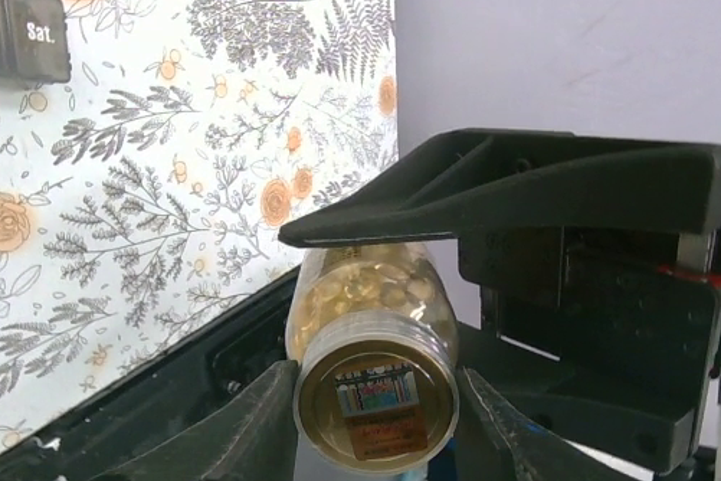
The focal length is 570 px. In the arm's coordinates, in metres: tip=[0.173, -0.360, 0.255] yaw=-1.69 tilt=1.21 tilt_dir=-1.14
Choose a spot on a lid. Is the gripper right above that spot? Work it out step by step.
Lid: at (374, 396)
Where the gripper would land: left of the picture
Offset right in the picture: about -0.017 m (as if seen from straight overhead; perspective puts the point's pixel right of the landing spot)
Offset up in the picture: about 0.005 m
Picture right, in the arm's axes = (cos(yaw), sin(yaw)) = (cos(-1.69), sin(-1.69)) = (-0.119, -0.993)
Picture up, in the arm's axes = (-sin(yaw), cos(yaw)) = (0.993, -0.119)
Move = offset right * picture right + offset up * picture up = -0.017 * (-0.119, -0.993) + 0.005 * (0.993, -0.119) = (0.007, 0.016) m
Goal = tip + move = (0.173, -0.360) + (0.007, 0.016) = (0.180, -0.344) m
Distance to move = sqrt(0.007^2 + 0.016^2) = 0.017 m
Lined up (within 0.02 m)? 0.017 < 0.02, so yes
